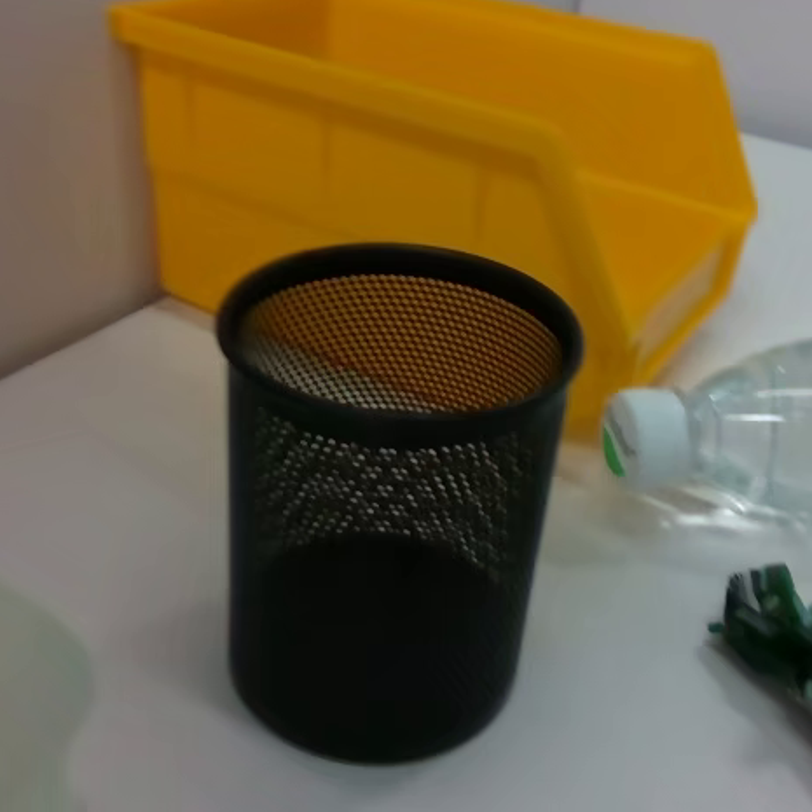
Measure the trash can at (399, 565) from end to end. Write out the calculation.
Real span ≈ 12.9 cm
Opposite edges: (399, 245), (399, 760)
Apparent span = 760 - 245 = 515 px
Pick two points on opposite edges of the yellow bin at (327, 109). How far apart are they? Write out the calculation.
Real span ≈ 23.8 cm
Opposite edges: (146, 125), (738, 255)
Apparent span = √((738 - 146)² + (255 - 125)²) = 606 px
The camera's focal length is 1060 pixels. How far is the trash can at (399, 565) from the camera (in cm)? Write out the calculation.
Depth = focal length · real span / apparent span = 1060 · 12.9 / 515 = 26.6 cm
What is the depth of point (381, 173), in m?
0.36
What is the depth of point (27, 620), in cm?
29.5
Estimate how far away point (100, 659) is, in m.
0.28
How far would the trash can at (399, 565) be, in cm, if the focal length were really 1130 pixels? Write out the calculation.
Depth = focal length · real span / apparent span = 1130 · 12.9 / 515 = 28.3 cm
